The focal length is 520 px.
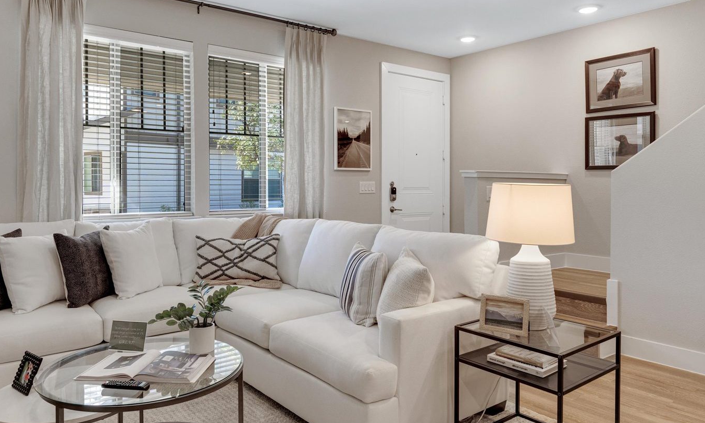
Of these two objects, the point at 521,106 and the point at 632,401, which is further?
the point at 521,106

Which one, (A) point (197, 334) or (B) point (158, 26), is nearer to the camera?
(A) point (197, 334)

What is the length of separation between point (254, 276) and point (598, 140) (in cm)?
364

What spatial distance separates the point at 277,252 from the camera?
12.3 ft

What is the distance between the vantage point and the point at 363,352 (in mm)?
2274

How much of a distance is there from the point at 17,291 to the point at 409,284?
7.11 ft

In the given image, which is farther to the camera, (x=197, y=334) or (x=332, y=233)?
(x=332, y=233)

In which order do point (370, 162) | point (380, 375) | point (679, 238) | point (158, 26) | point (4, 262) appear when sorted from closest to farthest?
point (380, 375), point (4, 262), point (679, 238), point (158, 26), point (370, 162)

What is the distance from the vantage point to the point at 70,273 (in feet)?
9.72

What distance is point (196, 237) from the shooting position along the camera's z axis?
3.73 m

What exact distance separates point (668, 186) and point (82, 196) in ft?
13.3

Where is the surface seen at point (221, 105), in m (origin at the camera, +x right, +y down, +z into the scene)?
(-1.17, -0.94, 4.54)

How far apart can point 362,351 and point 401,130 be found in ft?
12.9

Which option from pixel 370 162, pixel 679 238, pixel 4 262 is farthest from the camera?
pixel 370 162

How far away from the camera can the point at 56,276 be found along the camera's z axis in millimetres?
2993

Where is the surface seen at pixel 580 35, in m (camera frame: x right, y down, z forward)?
(2.26, -1.76, 5.29)

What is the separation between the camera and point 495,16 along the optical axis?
4.85 metres

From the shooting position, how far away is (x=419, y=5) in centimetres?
448

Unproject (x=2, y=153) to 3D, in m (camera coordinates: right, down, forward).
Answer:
(-2.40, -0.40, 3.43)

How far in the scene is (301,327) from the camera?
2.62 metres

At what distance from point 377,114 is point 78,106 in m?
2.98

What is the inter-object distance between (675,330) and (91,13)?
4.62m

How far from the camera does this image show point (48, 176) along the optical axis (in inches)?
139
